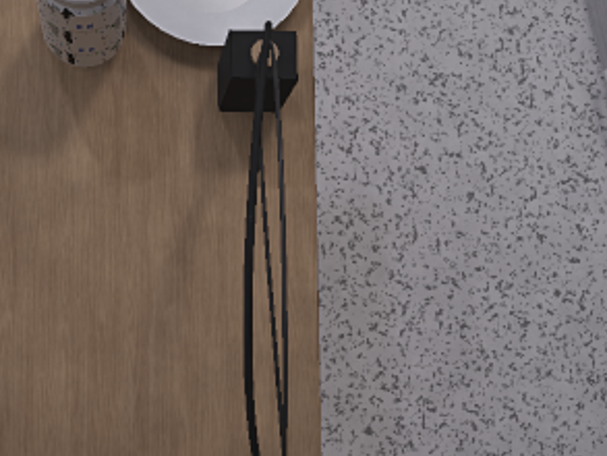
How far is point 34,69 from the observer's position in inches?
33.86

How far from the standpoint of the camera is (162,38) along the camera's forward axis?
900 mm

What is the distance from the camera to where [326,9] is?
1717mm

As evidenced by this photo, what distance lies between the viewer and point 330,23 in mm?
1713

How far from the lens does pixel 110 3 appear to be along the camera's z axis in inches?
29.97
